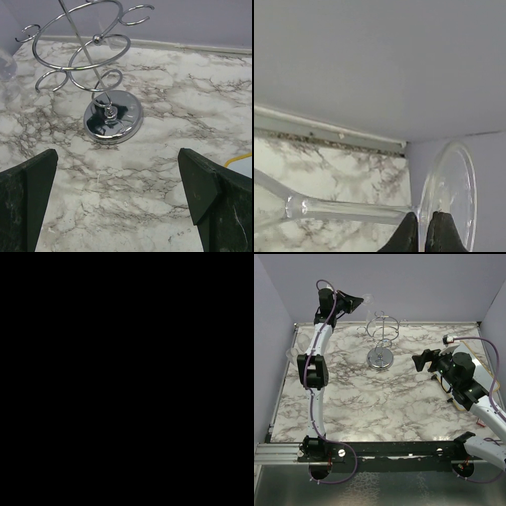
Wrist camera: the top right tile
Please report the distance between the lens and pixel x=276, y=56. Around 34.0 cm.
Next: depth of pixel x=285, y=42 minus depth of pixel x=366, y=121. Estimated -32.5 cm.
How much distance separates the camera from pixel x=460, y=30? Roughly 29.4 cm from the viewpoint.
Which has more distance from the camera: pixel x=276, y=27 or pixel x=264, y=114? Probably pixel x=264, y=114.
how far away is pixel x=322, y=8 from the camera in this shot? Estimated at 25.8 cm.
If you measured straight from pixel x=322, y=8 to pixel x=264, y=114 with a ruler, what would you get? It's about 24.8 cm.
